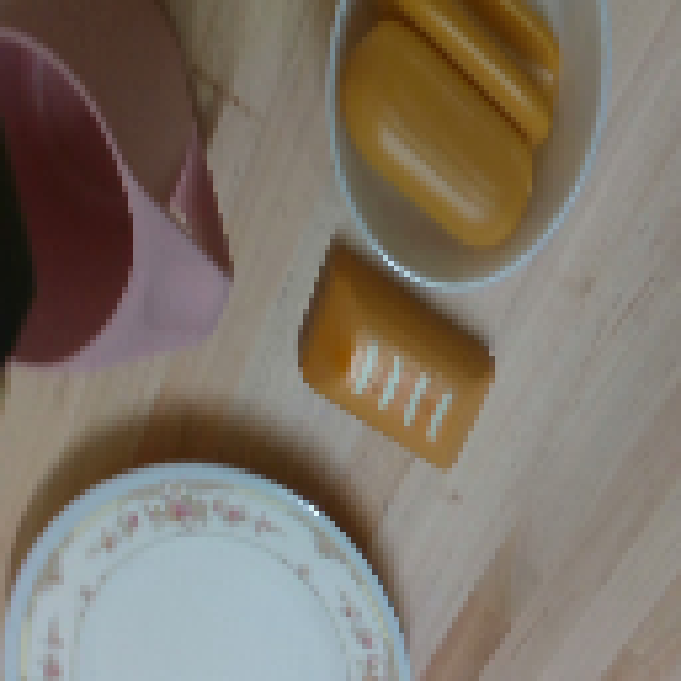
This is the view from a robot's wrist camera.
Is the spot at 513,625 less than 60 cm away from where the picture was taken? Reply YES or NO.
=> YES
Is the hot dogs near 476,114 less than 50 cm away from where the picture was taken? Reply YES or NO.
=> YES
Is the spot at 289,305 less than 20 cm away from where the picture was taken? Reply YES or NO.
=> NO
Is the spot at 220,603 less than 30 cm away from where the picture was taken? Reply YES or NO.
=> NO
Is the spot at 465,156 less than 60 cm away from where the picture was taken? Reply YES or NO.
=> YES
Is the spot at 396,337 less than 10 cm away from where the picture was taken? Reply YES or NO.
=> NO
